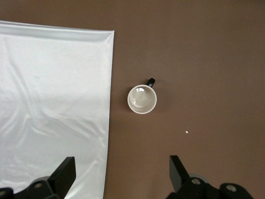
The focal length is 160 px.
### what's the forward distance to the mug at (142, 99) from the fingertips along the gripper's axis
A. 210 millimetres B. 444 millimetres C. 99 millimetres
B.

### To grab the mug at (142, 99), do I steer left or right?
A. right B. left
A.

